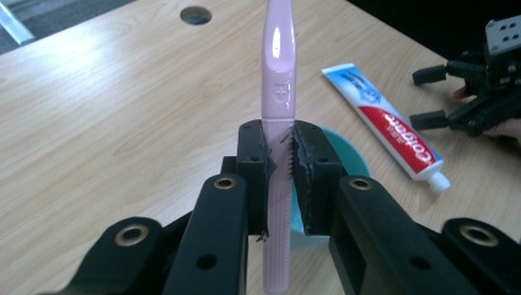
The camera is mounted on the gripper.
the toothbrush distance from viewpoint: 9.8 centimetres
the toothpaste tube longest dimension: 20.9 centimetres
width (the toothpaste tube): 3.7 centimetres
